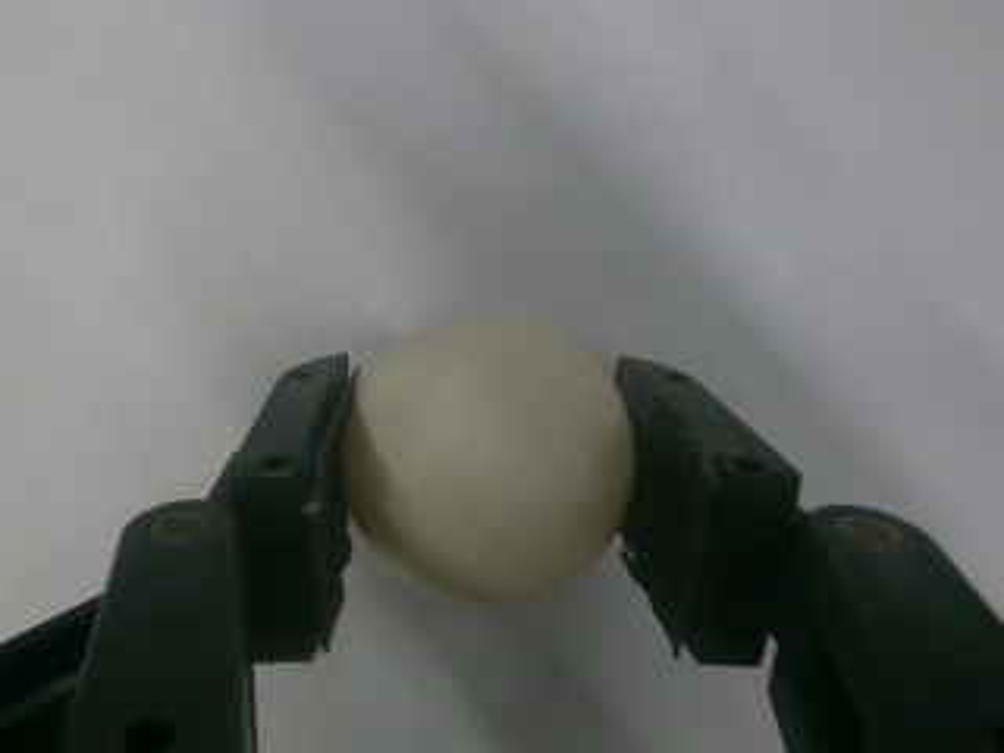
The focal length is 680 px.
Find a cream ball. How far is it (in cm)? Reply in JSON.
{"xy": [487, 456], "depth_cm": 7.2}
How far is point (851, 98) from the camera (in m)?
0.14
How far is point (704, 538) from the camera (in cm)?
6.4
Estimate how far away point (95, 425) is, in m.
0.13
